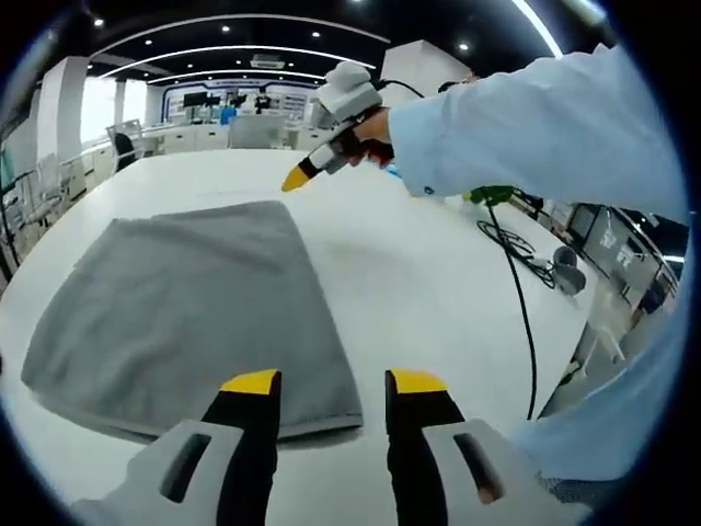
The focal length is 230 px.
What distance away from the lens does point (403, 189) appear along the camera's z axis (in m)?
0.739

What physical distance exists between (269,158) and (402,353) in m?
0.819

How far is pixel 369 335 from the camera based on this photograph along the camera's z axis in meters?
0.217

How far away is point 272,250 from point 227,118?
3441mm

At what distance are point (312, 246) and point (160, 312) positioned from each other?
0.717 feet

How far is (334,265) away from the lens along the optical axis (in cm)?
29.9

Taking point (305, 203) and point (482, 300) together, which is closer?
point (482, 300)

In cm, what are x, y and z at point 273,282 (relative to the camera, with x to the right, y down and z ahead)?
(-7.6, 1.6, 25.0)

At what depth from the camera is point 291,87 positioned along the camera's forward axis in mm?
4595

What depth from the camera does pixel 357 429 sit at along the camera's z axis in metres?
0.140

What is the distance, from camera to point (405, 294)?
10.99 inches

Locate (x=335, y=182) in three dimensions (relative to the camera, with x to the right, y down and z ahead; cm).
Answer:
(-1.9, -24.0, 62.5)

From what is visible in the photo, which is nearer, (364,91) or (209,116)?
(364,91)

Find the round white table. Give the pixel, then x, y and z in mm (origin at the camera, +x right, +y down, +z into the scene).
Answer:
[438, 286], at (136, 26, 309)

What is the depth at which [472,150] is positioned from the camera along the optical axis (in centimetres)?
16.9

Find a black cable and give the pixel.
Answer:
[515, 263]

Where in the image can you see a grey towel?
[185,296]

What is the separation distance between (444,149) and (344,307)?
19.0cm

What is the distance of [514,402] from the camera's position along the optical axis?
16.4 centimetres

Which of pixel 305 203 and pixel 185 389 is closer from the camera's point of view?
pixel 185 389
